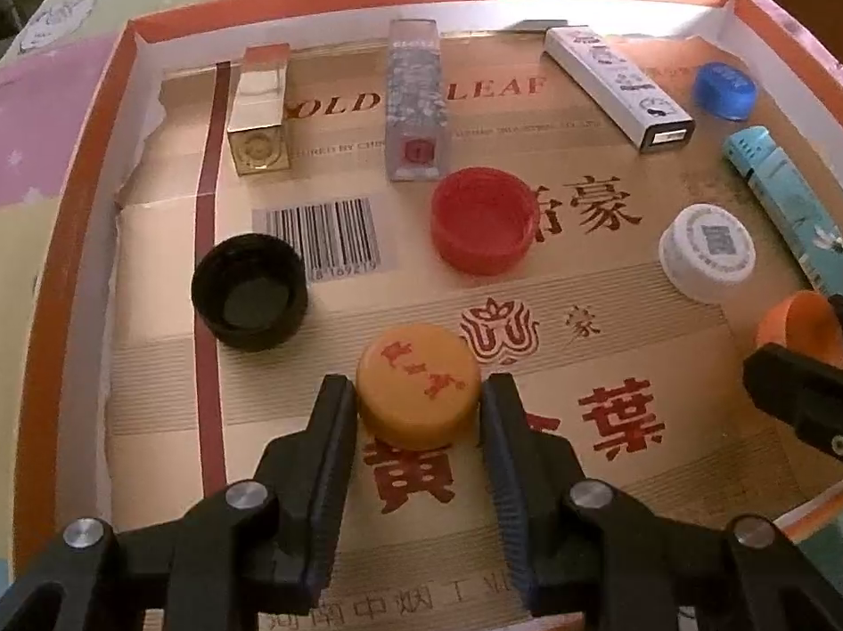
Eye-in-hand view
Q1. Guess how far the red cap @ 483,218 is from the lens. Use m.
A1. 0.150 m

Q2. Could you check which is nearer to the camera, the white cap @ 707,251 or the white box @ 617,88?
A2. the white cap

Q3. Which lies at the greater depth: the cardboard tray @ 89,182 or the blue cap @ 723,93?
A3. the blue cap

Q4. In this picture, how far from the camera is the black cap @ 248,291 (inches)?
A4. 5.5 in

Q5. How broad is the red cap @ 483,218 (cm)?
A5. 3.0 cm

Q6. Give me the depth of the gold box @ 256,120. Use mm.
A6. 162 mm

